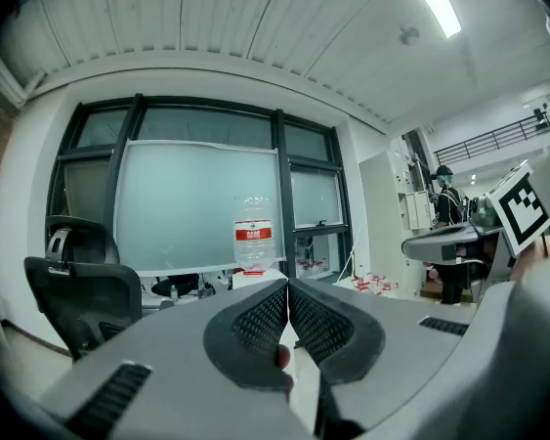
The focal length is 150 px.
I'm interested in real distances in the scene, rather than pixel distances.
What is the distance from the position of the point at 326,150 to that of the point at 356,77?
3.478 ft

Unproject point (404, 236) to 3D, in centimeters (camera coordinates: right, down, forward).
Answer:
(131.5, 19.0, 119.1)

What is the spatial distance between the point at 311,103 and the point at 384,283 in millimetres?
2115

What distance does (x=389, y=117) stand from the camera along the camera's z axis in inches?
71.49

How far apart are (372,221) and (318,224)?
2.047 ft

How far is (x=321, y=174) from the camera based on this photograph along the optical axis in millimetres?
1768

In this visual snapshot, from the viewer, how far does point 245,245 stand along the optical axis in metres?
0.753

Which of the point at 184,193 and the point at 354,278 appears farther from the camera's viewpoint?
the point at 354,278

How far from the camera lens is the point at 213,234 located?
127.0cm

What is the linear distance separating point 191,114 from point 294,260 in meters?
1.890

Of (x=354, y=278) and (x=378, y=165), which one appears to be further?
(x=354, y=278)

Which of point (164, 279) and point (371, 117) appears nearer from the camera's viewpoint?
point (164, 279)

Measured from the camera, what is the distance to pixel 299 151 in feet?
5.609

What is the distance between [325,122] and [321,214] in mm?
1327

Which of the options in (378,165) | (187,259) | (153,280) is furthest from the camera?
(153,280)

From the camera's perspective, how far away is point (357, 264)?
5.435 feet

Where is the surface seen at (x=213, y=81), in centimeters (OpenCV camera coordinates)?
(-62.3, -131.9, 102.8)

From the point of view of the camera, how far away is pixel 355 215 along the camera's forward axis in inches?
66.63

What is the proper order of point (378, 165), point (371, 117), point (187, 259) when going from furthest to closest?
point (371, 117), point (378, 165), point (187, 259)

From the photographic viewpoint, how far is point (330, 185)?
5.953 feet

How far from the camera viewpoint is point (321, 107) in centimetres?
146.6

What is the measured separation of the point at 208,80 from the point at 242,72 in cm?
34.8

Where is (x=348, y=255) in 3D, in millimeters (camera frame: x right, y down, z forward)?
(960, 486, 1799)
